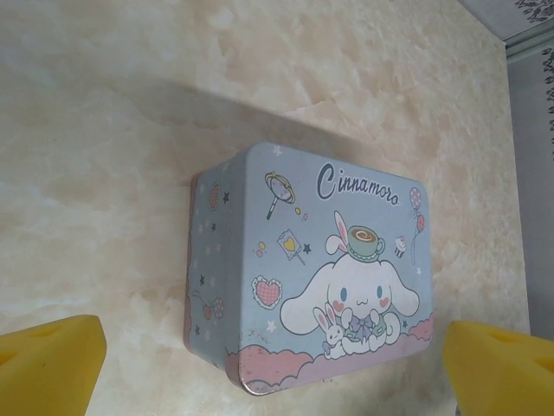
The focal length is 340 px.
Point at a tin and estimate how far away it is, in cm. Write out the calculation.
Position in the image: (312, 277)
Endpoints: (308, 152), (308, 382)
Size in the image = 382 - 152 = 230 px
Actual size: about 12.7 cm
Distance from the camera = focal length * actual size / size in the image = 340 * 12.7 / 230 = 18.8 cm
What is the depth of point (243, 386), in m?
0.16
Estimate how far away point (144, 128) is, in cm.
22.0
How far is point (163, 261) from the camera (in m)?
0.22
